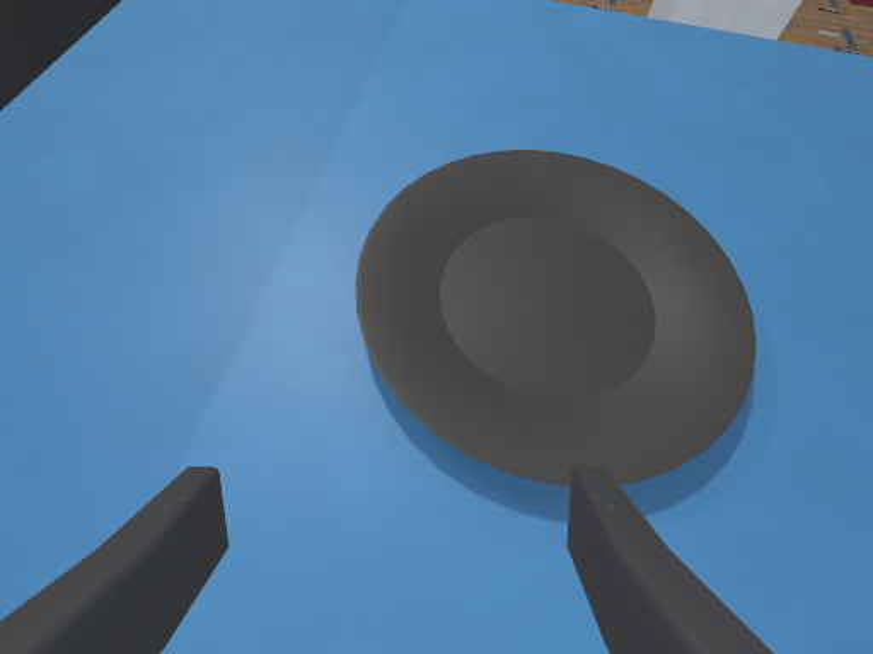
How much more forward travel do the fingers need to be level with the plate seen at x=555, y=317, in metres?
0.175 m.
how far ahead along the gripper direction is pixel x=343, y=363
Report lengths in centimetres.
15.1 cm.
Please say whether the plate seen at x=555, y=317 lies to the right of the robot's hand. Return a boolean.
True
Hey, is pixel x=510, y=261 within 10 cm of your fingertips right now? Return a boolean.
False
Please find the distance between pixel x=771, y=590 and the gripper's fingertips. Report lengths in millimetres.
207 mm.
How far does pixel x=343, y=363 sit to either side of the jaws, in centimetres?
Left 4.2 cm.
